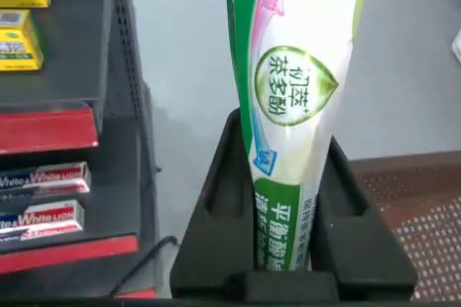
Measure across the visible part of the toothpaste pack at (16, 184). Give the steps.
Real size ≈ 5.3 cm
Endpoints: (15, 171), (18, 197)
Apparent size = √((18 - 15)² + (197 - 171)²) = 26 px
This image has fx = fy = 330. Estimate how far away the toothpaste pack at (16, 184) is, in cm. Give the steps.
Distance from the camera = focal length · real size / apparent size = 330 · 5.3 / 26 = 67.3 cm
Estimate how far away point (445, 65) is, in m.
1.895
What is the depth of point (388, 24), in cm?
200.1
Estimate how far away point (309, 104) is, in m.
0.064
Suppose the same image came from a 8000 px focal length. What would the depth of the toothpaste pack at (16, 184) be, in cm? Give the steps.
Distance from the camera = focal length · real size / apparent size = 8000 · 5.3 / 26 = 1630.8 cm
